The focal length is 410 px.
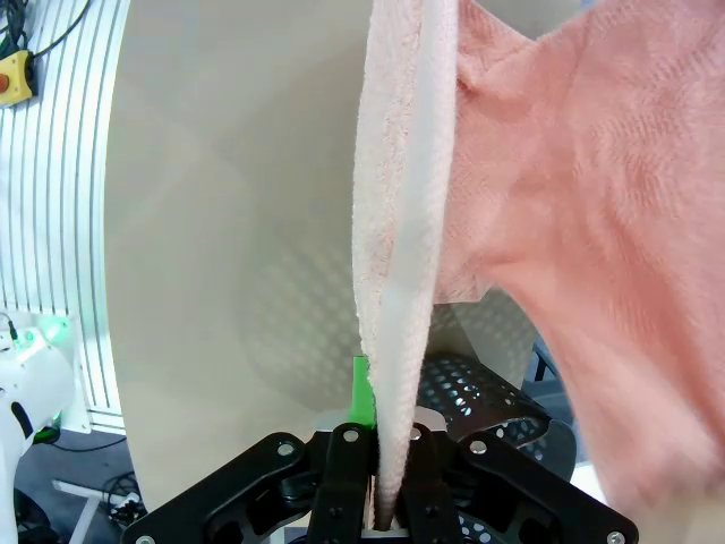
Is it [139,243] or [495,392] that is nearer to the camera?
[495,392]

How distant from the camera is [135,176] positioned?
0.417m

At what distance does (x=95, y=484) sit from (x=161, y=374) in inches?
67.58

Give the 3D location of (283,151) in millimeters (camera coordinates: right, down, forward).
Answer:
(-91, -146, 444)

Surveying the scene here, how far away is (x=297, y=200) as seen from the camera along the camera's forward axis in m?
0.462

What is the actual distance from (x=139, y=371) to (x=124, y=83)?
0.366 m

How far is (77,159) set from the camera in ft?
1.686

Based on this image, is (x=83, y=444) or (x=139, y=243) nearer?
(x=139, y=243)

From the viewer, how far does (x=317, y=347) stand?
20.40 inches

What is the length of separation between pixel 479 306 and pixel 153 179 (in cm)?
44.7

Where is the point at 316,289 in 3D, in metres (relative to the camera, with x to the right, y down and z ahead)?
(-0.058, 0.011, 0.497)

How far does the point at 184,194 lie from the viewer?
1.428 feet

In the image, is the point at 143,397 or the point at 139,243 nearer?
the point at 139,243

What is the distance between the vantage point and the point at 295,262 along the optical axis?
18.98 inches

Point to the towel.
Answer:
(589, 226)

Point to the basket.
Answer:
(482,396)

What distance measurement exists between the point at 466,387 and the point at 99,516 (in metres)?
2.018

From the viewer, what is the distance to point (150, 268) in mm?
450

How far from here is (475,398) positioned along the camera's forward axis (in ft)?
1.313
